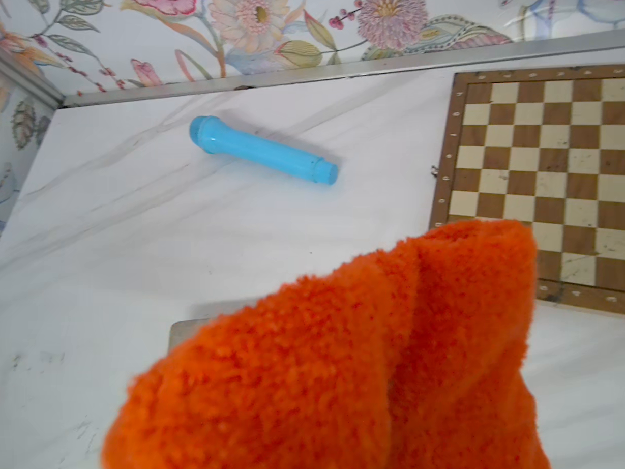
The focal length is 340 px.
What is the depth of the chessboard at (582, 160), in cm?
33.4
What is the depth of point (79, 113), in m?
0.677
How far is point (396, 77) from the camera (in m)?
0.448
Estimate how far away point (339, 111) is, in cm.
46.3
